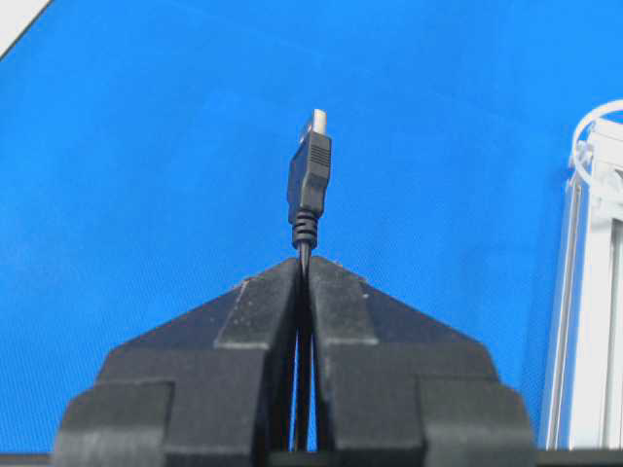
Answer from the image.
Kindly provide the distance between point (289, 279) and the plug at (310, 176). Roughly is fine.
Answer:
0.03 m
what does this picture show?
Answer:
a dark gripper at the bottom with a black cable connector pointing up from it, over a blue surface with a white object off to the right.
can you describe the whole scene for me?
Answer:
a black cable with a metal-tipped connector sticks up from between the dark jaws of a gripper at the bottom. behind it is a plain blue surface, with a white object and a loop of white cord along the right edge. a pale strip shows in the top left corner.
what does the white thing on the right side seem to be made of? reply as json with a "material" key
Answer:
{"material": "plastic"}
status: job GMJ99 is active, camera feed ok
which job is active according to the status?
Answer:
the active job is GMJ99.
